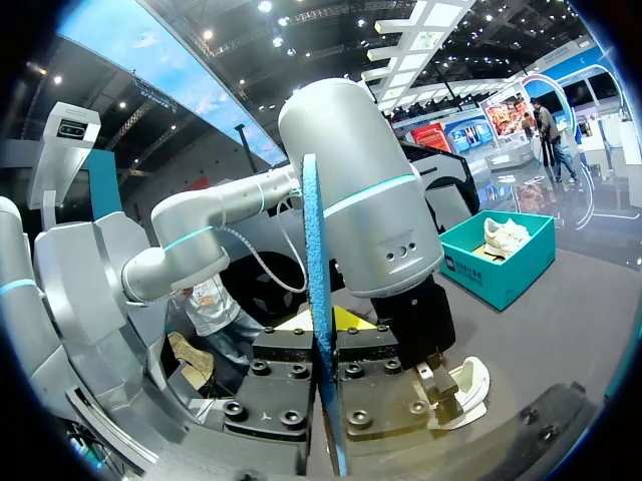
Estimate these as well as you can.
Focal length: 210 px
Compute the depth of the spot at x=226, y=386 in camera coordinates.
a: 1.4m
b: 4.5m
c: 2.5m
a
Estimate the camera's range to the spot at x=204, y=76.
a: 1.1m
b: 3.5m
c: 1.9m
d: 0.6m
b
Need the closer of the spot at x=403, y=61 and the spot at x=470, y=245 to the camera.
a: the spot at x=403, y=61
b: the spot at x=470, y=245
b
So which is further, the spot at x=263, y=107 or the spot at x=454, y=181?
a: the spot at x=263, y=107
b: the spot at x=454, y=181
a
